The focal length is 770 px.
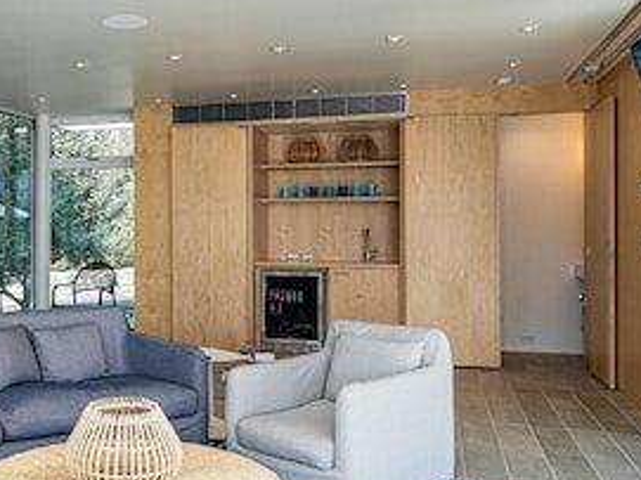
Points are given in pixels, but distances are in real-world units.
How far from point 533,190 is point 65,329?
5.33 m

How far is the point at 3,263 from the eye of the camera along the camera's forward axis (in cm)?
796

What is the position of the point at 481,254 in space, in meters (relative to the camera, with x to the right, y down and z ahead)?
(1.42, 0.12, 7.16)

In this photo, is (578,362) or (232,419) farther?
(578,362)

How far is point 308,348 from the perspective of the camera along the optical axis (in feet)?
24.7

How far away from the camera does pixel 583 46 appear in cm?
555

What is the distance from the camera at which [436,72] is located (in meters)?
6.32

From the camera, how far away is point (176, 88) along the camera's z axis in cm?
677

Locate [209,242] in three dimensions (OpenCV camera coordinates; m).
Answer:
(-1.11, 0.02, 7.56)

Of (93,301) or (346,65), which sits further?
(93,301)

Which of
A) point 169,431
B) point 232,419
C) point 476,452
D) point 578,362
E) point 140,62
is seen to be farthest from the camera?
point 578,362

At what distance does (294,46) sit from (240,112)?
228 centimetres

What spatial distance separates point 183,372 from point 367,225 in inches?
154

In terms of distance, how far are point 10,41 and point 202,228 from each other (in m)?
3.02

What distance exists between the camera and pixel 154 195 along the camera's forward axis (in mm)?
7762

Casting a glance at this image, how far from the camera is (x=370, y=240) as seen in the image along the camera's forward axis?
25.9 feet

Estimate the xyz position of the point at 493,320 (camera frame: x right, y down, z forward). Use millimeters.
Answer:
(1517, 714, 7166)

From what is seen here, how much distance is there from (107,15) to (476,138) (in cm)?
383

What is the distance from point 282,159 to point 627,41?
147 inches

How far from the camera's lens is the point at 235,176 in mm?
7516

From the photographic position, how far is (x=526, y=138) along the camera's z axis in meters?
8.12

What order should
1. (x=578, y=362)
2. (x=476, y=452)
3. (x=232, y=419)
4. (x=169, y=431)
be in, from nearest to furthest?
(x=169, y=431) → (x=232, y=419) → (x=476, y=452) → (x=578, y=362)
